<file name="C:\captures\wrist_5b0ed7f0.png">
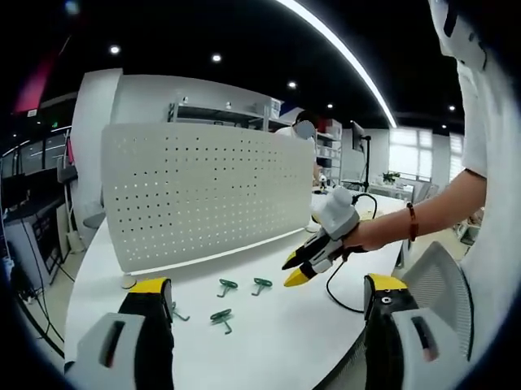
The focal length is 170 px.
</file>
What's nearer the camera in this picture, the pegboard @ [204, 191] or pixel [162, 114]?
the pegboard @ [204, 191]
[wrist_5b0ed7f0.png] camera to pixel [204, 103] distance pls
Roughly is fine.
253 cm
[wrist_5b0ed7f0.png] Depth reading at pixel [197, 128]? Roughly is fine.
37 cm
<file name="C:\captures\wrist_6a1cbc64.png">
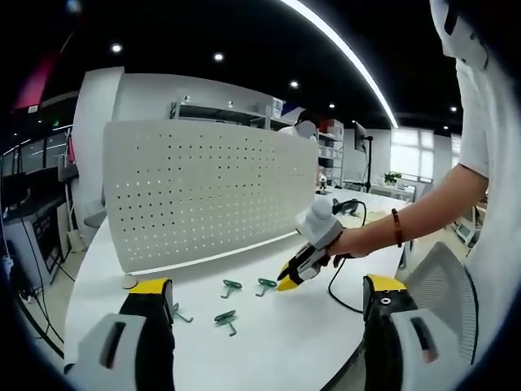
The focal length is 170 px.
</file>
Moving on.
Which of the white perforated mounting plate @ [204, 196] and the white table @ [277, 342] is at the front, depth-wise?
the white table
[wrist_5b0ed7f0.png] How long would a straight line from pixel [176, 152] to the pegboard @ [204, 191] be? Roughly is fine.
12 cm
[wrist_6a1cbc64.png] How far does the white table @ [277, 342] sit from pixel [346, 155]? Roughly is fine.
577 cm
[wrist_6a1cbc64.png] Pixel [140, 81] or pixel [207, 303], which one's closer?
pixel [207, 303]
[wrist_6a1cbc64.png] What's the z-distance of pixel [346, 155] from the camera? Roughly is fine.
505 cm
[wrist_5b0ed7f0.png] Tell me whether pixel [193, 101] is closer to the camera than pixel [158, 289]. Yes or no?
no
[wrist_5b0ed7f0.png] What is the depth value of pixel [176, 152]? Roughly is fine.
35 cm
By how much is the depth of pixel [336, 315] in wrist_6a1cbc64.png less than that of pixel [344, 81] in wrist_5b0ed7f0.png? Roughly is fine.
251 cm
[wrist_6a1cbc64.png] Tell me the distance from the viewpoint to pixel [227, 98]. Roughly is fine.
278 cm
